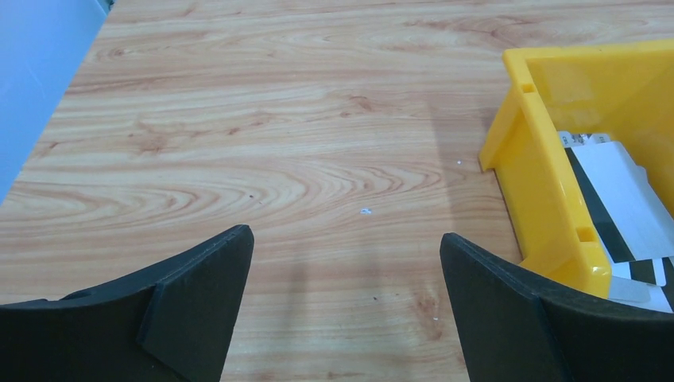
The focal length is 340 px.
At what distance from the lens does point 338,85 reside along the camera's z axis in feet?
1.02

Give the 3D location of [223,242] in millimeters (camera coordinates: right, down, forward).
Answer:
(-45, 18, 129)

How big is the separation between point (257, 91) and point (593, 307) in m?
0.30

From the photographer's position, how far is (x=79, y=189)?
0.27m

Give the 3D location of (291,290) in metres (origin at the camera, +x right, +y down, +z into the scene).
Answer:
(-0.033, 0.061, 0.219)

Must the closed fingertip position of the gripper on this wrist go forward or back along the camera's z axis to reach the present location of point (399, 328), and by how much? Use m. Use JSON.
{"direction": "forward", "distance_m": 0.054}

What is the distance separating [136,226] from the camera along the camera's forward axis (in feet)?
0.82

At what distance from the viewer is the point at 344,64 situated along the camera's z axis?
32.5 cm

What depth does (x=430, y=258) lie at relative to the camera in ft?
0.74

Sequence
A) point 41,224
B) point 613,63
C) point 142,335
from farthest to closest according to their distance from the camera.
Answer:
point 41,224, point 613,63, point 142,335

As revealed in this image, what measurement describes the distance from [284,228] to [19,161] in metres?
0.26

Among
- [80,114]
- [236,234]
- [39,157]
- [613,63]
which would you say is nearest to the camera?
[236,234]

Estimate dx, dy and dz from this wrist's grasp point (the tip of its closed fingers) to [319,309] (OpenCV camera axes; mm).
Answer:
(-14, 53, 62)

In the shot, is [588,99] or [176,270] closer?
[176,270]

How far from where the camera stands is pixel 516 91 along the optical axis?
19.5 centimetres

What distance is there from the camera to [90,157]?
0.29 meters

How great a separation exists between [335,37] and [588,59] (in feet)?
0.74

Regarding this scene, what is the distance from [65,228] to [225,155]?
0.418 ft

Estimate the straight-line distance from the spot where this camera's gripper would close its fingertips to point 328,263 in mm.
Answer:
82

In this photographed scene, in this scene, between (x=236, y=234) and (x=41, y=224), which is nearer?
(x=236, y=234)

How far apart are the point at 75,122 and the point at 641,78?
445mm

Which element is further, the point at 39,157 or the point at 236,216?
the point at 39,157

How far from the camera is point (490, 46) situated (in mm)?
328

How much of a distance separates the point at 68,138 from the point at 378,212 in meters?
0.28

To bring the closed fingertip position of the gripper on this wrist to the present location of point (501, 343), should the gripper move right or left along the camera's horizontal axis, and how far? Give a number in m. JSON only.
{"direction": "right", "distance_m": 0.044}

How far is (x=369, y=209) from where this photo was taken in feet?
0.80

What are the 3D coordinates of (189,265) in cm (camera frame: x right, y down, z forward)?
(-4.6, 2.1, 10.2)
